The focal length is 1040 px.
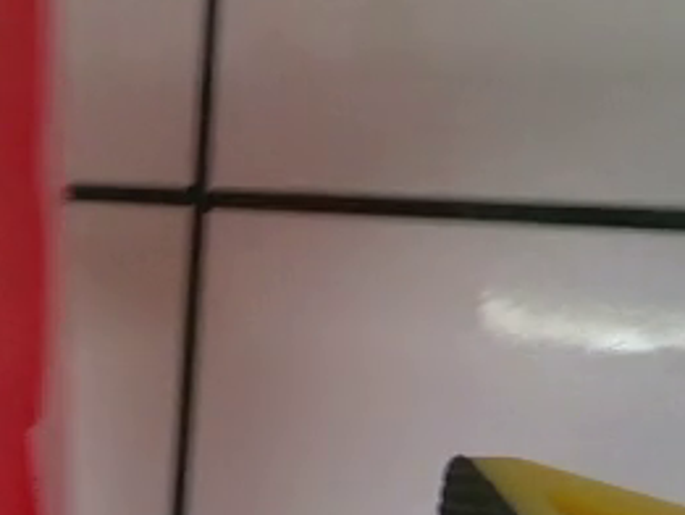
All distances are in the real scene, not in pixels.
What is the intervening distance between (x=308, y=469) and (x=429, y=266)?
0.136ft

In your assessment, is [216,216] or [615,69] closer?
[615,69]

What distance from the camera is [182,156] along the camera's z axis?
19.9cm

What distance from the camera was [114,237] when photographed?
0.20 meters

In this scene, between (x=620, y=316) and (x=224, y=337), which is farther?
(x=224, y=337)

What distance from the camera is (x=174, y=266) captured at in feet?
0.65

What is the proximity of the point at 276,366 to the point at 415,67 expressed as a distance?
59 mm

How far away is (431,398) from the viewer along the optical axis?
180mm

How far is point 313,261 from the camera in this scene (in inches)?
7.43

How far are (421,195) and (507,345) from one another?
2.8 centimetres

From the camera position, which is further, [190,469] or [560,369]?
[190,469]

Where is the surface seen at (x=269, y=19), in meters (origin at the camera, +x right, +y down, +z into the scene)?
(-0.014, -0.044, 0.192)

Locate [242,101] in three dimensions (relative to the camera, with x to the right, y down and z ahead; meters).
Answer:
(-0.019, -0.029, 0.194)

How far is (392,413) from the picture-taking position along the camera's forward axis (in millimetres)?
183

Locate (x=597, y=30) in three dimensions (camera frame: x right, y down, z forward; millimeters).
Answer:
(40, -36, 171)

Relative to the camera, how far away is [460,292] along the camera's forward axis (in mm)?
179

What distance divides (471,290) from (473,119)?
2.8 cm

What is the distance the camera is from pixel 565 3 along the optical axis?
0.17 meters

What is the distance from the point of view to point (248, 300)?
0.633 ft

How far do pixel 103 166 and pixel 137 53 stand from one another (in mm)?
24

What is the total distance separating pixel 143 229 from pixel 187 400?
0.03 metres
